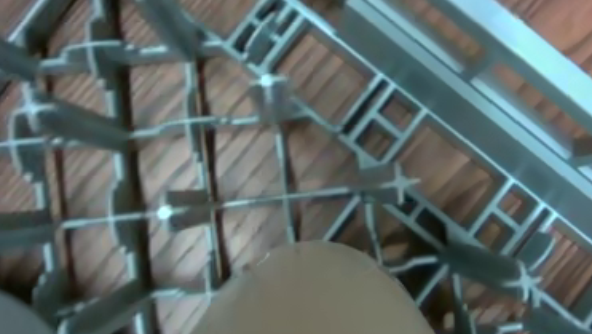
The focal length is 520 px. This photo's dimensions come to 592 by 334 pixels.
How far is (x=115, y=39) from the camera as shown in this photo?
252 millimetres

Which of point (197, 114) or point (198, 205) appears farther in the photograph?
point (197, 114)

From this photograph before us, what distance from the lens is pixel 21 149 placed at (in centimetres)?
21.8

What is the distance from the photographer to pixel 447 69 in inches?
7.77

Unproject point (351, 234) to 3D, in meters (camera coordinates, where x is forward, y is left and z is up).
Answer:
(0.240, -0.026, -0.032)

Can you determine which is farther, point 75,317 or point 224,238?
point 224,238

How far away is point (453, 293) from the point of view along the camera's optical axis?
234 millimetres

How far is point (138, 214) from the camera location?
223mm

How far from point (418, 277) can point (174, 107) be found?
14.1 centimetres

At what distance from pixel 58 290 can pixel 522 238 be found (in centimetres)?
21.4

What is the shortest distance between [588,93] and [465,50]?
0.052 meters

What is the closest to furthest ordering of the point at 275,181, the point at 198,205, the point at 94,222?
the point at 198,205 → the point at 94,222 → the point at 275,181

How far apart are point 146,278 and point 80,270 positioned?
34mm

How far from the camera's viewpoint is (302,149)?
0.826 feet

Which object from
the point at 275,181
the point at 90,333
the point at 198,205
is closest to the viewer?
the point at 90,333

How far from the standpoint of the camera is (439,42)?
194 mm

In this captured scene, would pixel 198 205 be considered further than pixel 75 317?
Yes

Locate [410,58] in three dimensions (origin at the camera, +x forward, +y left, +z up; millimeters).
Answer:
(203, -45, 42)

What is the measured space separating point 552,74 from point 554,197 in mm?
84

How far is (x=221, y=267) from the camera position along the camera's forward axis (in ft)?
0.811

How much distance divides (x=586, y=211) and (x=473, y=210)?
0.052 metres

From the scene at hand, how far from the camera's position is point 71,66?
0.238 meters

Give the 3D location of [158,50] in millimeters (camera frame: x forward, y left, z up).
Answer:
(240, 62, 52)
